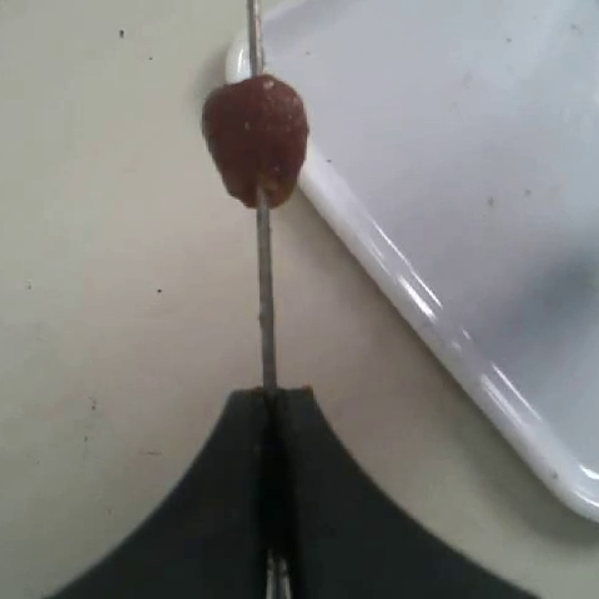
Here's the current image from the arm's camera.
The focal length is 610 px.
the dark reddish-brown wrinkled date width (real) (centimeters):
1.8
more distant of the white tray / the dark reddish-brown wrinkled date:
white tray
